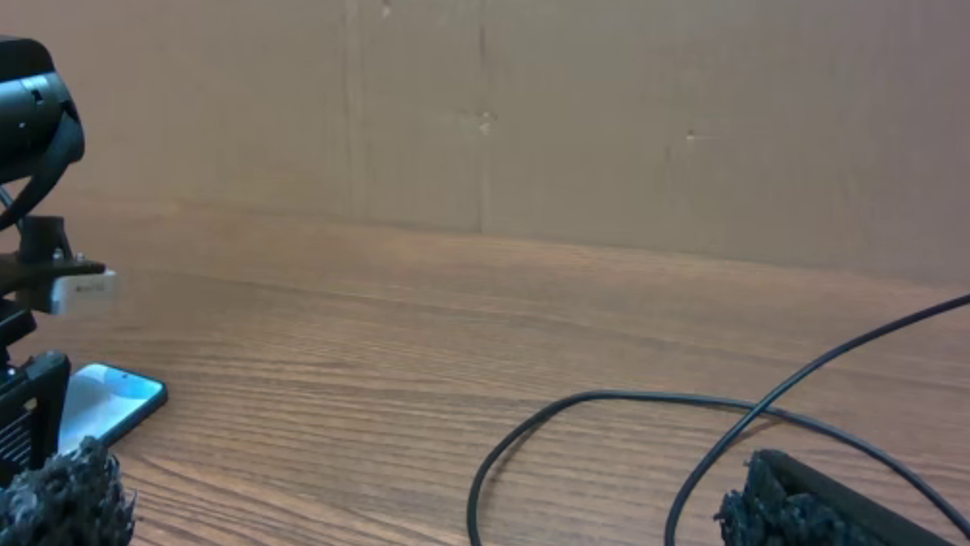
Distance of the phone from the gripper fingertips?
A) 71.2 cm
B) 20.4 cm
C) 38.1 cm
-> C
